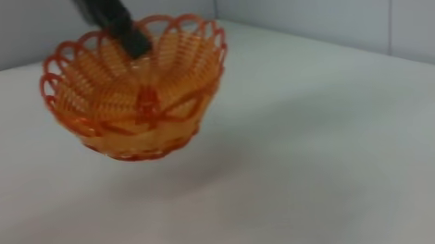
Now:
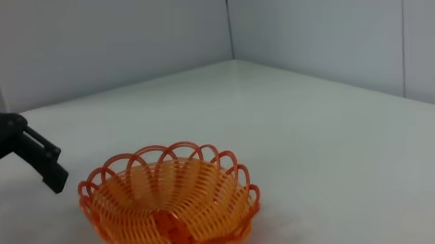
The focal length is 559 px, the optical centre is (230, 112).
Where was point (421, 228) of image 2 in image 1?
[406, 179]
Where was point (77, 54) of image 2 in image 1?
[55, 13]
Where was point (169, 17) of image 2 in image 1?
out of view
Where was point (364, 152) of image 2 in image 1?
[348, 107]
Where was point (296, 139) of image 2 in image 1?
[281, 96]
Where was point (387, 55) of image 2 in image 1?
[372, 13]
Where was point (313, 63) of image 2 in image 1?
[297, 22]
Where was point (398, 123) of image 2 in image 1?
[383, 80]
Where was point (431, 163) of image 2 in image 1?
[416, 117]
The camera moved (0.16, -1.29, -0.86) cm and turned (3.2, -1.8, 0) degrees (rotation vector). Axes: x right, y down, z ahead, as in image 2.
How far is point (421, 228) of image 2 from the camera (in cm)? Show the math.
Same point in image 1: (406, 179)
Lens distortion: small
Corrected for the turn = (406, 179) rotated by (-3.2, 1.8, 0) degrees = (427, 212)
Parallax in y = 212 − 228 = -16 px
Pixels from centre = 212 − 112 = 100 px
Depth = (focal length × move down − pixels from centre × move ahead) / parallax = (559 × (-1.29) − 100 × (-0.86)) / (-16) = (-721.11 − (-86)) / (-16) = -635.11 / (-16) = 39.7 cm
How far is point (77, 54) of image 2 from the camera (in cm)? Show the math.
Same point in image 1: (55, 13)
Lens distortion: small
Corrected for the turn = (55, 13) rotated by (-3.2, 1.8, 0) degrees = (75, 46)
Parallax in y = 46 − 54 = -8 px, too small to triangulate
Depth ≈ 86.9 cm
